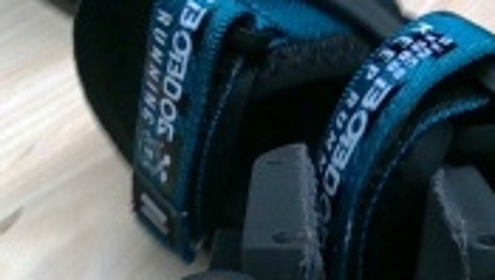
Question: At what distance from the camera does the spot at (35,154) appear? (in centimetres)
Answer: 23.2

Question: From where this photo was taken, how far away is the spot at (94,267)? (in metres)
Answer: 0.199

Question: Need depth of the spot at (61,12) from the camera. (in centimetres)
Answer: 29.2

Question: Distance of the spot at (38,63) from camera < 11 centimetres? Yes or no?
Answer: no

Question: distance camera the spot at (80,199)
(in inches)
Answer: 8.6

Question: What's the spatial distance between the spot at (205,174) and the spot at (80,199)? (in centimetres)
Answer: 8.6

